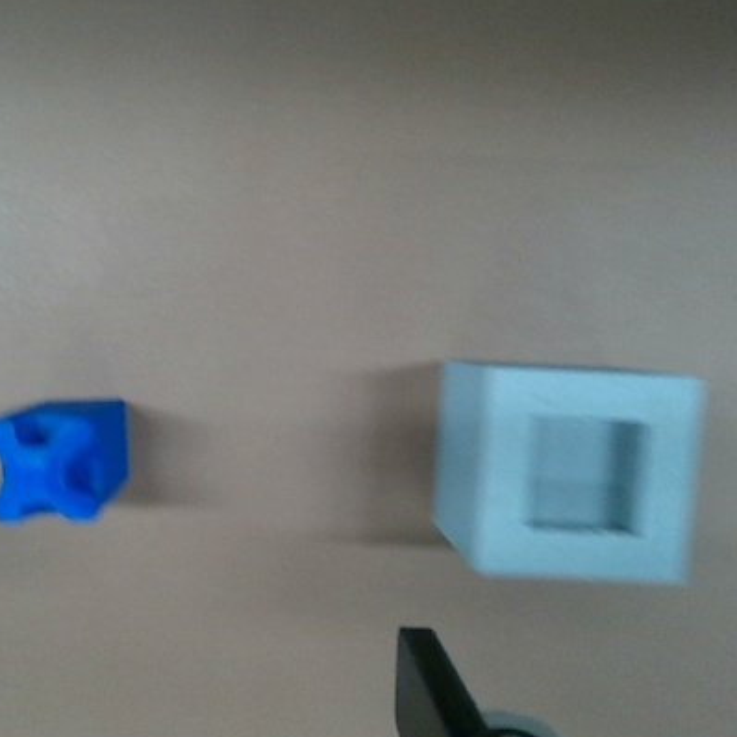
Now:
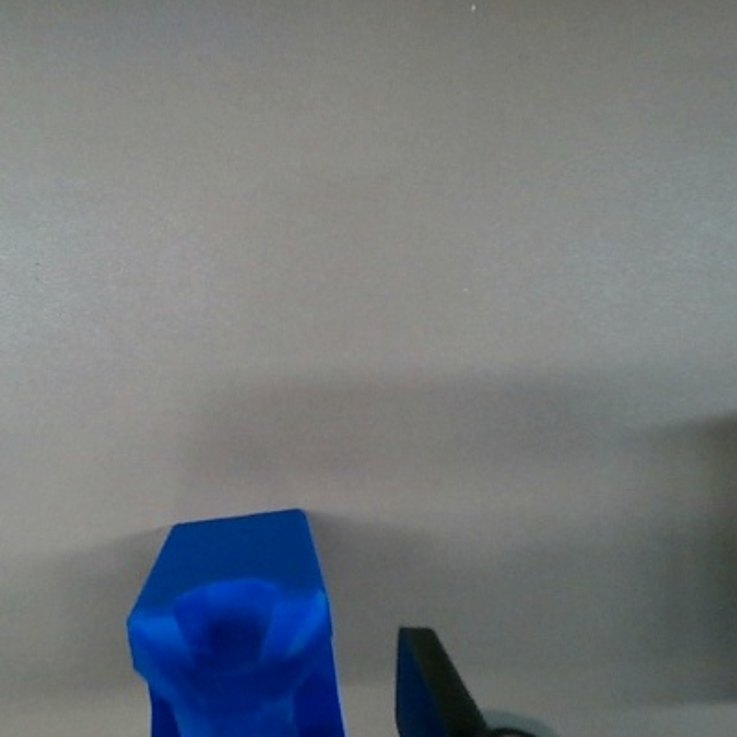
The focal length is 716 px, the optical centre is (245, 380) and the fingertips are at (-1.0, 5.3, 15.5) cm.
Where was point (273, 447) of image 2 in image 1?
[109, 359]
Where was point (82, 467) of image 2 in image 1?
out of view
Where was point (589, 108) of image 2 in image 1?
[320, 174]
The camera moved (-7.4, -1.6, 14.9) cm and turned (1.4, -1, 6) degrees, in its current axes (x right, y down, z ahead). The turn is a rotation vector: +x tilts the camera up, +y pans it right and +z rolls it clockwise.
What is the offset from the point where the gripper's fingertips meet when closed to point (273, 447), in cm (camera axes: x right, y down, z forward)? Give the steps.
Same point in image 1: (109, 359)
Lens distortion: small
Corrected for the turn = (109, 359) rotated by (-1.4, 1, -6) degrees = (121, 390)
Parallax in x = 121 − 273 = -152 px
Pixels from centre = 121 − 245 = -124 px
Depth = (focal length × move right − pixels from centre × move ahead) / parallax = (716 × (-7.4) − (-124) × 14.9) / (-152) = (-5298.4 − (-1847.6)) / (-152) = -3450.8 / (-152) = 22.7 cm
Right of the camera = (x − centre x) × depth / focal length = (273 − 245) × 22.7 / 716 = 0.9 cm
Down from the camera = (y − centre y) × depth / focal length = (447 − 380) × 22.7 / 716 = 2.1 cm
Offset = (right, down, depth) − fingertips = (0.9, 2.1, 22.7) − (-1.0, 5.3, 15.5) = (1.9, -3.2, 7.2) cm
Between the fingers? no
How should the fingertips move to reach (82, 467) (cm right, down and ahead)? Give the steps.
Same point in image 1: out of view, so can't triangulate
Depth by eye ≈ 23.2 cm
Right of the camera = (x − centre x) × depth / focal length = (82 − 245) × 23.2 / 716 = -5.3 cm
Down from the camera = (y − centre y) × depth / focal length = (467 − 380) × 23.2 / 716 = 2.8 cm
Offset = (right, down, depth) − fingertips = (-5.3, 2.8, 23.2) − (-1.0, 5.3, 15.5) = (-4.3, -2.5, 7.7) cm
Between the fingers? no
